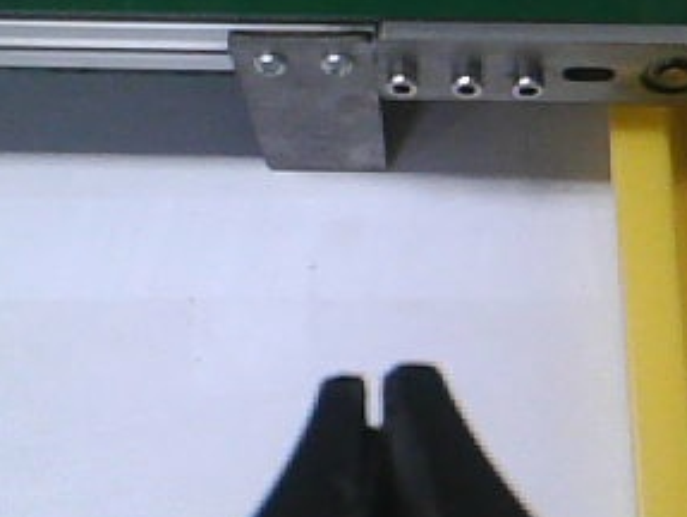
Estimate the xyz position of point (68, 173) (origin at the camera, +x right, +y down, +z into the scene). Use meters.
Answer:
(-0.077, -0.024, 0.332)

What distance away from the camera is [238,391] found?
30.6cm

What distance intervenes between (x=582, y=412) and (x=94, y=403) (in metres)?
0.123

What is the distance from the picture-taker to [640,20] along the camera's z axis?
25.6 centimetres

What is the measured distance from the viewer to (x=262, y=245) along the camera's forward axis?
0.320 m

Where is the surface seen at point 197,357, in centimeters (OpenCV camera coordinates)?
(-3.8, 2.5, 31.0)

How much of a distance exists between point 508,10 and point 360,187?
0.265 ft

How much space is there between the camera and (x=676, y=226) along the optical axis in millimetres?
289

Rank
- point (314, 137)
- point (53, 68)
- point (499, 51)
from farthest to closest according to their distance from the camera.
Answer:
point (314, 137)
point (53, 68)
point (499, 51)

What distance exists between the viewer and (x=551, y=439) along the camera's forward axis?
0.296 meters

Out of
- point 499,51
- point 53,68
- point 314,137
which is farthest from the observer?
point 314,137

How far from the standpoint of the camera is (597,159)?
0.323 m

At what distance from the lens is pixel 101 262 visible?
1.056 ft

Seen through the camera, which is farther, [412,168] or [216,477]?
[412,168]

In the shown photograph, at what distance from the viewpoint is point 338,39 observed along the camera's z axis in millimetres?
263

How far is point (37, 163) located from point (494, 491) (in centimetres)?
26.6

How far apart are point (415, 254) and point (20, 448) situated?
0.112 m

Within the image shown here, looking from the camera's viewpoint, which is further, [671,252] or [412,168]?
[412,168]

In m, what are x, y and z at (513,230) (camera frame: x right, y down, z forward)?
(0.046, -0.007, 0.317)

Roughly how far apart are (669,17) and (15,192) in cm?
18.3

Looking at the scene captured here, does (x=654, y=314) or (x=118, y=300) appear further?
(x=118, y=300)

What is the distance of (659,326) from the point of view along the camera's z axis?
278 millimetres
